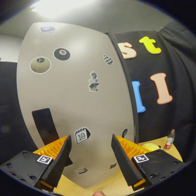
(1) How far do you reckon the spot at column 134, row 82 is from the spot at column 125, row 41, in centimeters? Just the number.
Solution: 52.9
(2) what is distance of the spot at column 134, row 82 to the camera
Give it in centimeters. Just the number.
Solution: 76.2
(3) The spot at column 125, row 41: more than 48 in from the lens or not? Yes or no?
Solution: No
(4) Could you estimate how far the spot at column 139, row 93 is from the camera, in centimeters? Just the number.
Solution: 75.3
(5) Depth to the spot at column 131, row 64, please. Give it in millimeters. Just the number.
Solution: 754
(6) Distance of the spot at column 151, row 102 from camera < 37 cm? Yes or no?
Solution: No
